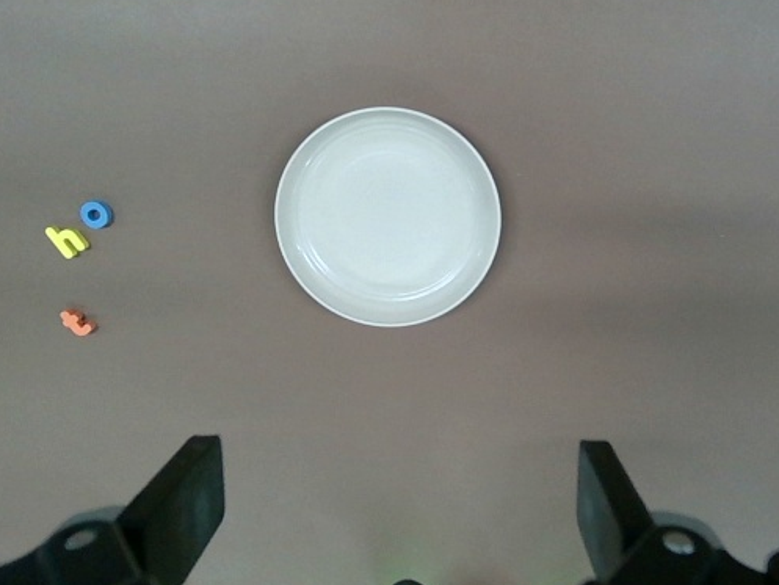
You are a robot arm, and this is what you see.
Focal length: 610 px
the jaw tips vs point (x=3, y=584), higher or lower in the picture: higher
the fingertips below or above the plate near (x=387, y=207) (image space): below
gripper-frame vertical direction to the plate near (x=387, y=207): up
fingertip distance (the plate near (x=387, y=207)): 40.0 cm
